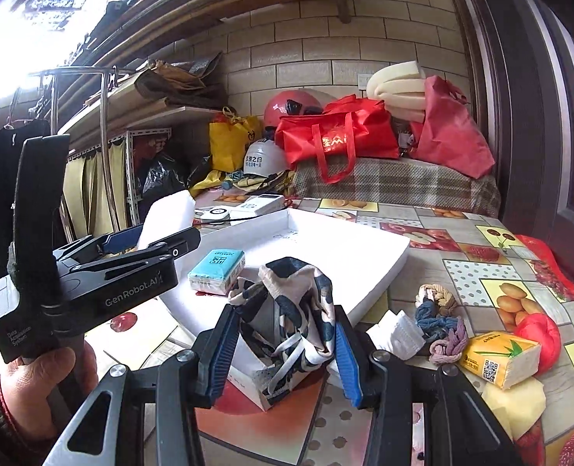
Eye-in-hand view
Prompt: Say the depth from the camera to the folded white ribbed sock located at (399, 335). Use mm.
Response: I'd estimate 163 mm.

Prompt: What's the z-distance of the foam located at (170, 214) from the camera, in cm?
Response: Roughly 19.7 cm.

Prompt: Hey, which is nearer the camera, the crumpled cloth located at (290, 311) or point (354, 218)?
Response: The crumpled cloth located at (290, 311), it seems.

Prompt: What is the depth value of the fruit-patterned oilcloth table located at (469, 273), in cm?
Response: I'd say 29.3 cm.

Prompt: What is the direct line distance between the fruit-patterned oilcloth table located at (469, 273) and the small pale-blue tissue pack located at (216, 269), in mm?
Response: The distance is about 372 mm.

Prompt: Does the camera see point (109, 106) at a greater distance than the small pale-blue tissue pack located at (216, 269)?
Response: Yep.

